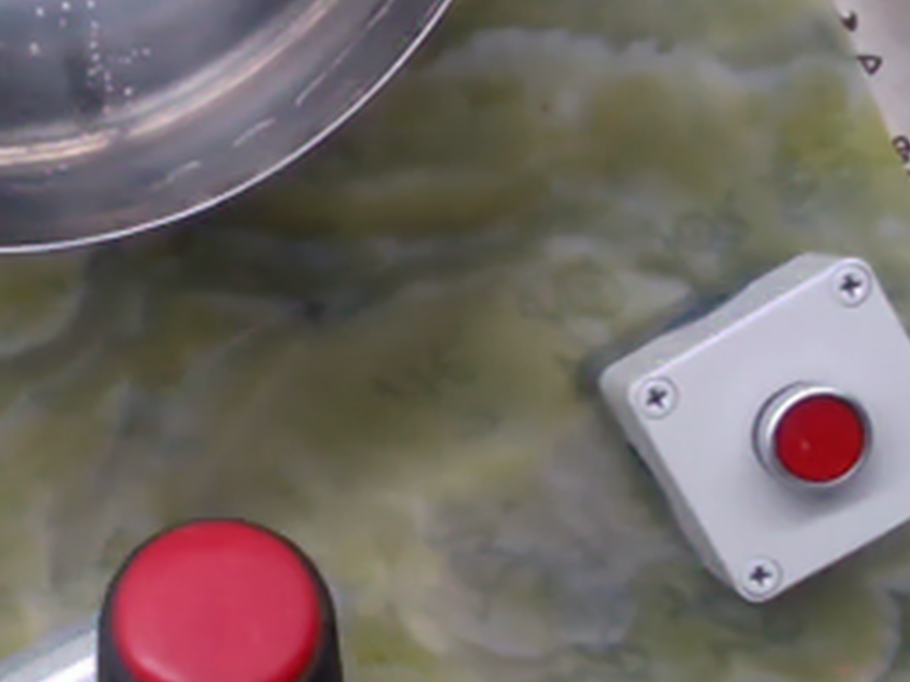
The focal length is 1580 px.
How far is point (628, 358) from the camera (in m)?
0.47
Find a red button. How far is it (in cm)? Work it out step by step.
Pixel: (817, 424)
Edge pixels: (771, 438), (866, 438)
Size in the image = 866 − 771 = 95 px
Real size ≈ 2.5 cm
Depth = focal length × real size / size in the image = 1580 × 2.5 / 95 = 41.6 cm
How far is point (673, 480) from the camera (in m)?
0.45
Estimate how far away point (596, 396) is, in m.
0.52
